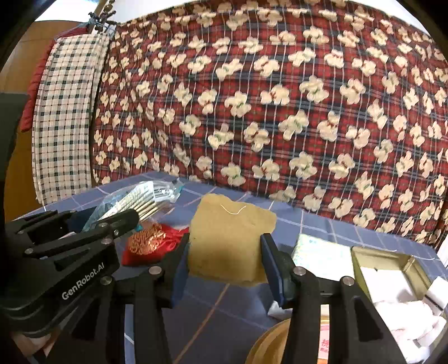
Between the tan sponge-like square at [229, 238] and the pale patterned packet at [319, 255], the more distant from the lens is the pale patterned packet.
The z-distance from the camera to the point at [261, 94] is 39.2 cm.
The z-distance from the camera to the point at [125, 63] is 50.8 cm.
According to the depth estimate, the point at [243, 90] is 40.6 cm from the camera.
